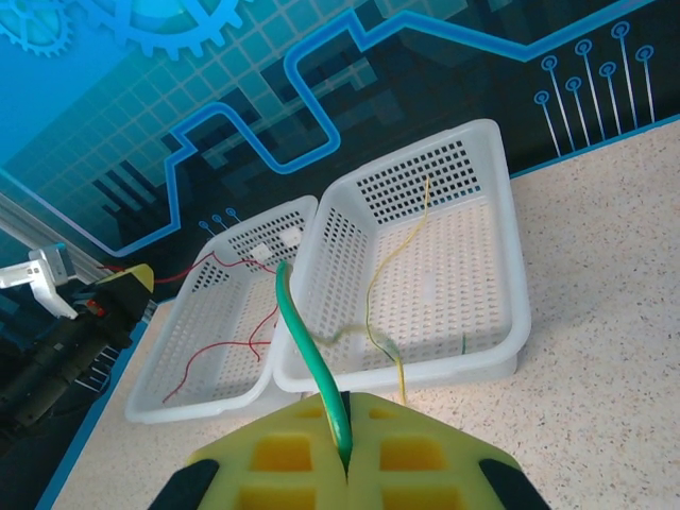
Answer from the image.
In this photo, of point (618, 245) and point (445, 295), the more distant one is point (445, 295).
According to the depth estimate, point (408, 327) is 50.7 centimetres from the camera.
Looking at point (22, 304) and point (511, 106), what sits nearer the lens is point (511, 106).
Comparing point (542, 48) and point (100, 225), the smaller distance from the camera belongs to point (542, 48).
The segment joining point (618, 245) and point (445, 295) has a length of 18.9 centimetres.
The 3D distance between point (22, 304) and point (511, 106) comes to 93.5 centimetres.
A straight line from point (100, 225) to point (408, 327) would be 67.1 centimetres long.
